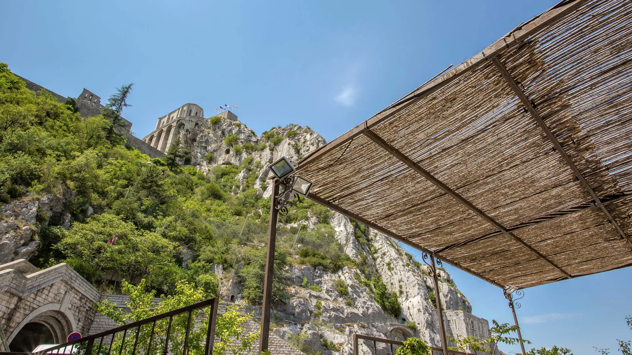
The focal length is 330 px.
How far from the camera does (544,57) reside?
2.43 metres

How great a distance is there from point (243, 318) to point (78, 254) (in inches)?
357

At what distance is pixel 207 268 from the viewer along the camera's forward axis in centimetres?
1734

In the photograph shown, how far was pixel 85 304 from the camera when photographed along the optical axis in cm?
1058

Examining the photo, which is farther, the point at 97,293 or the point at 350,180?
the point at 97,293

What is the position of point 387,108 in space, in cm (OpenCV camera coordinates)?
(60, -58, 283)

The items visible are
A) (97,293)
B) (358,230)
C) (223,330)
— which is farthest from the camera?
(358,230)

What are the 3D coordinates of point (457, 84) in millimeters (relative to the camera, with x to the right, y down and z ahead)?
(1161, -765, 2742)

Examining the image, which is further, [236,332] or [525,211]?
[236,332]

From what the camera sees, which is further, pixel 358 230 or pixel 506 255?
pixel 358 230

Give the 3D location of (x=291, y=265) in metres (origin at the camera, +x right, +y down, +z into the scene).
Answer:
(-1.51, 5.36, 20.28)

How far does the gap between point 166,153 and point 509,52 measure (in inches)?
1626

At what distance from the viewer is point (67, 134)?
67.9 feet

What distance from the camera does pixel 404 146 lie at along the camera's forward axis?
332 cm

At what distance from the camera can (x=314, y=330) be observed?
628 inches

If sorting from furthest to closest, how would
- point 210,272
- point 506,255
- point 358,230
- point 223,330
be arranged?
point 358,230
point 210,272
point 223,330
point 506,255

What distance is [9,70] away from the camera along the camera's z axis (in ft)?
72.1

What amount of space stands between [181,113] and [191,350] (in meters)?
42.4

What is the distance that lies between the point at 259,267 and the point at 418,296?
12.0m

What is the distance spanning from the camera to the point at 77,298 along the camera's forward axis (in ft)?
33.1

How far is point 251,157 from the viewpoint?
3728 cm

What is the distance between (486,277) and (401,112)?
4.89 meters

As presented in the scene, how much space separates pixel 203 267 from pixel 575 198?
54.9 ft
